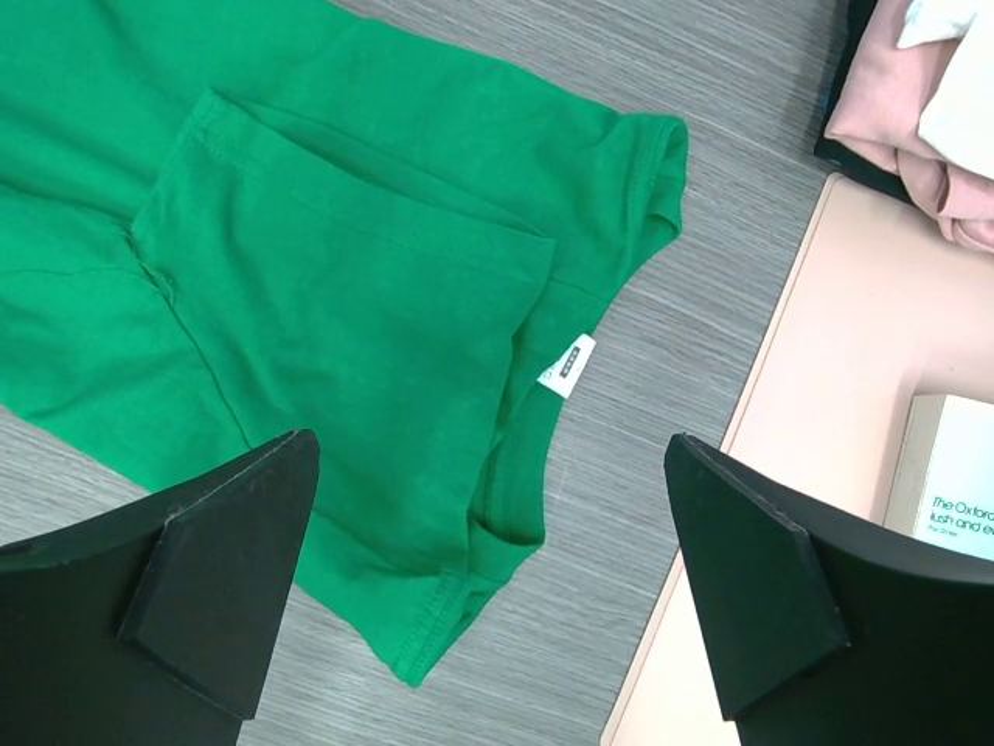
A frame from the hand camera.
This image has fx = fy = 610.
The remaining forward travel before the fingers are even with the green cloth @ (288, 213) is 13.7 cm.
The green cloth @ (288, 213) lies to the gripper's left.
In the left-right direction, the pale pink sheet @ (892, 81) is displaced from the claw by 16.6 cm to the right.
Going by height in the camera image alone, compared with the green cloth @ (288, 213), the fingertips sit lower.
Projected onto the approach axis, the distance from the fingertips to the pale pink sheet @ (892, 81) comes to 17.3 cm.
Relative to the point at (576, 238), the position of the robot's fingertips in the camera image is lower.
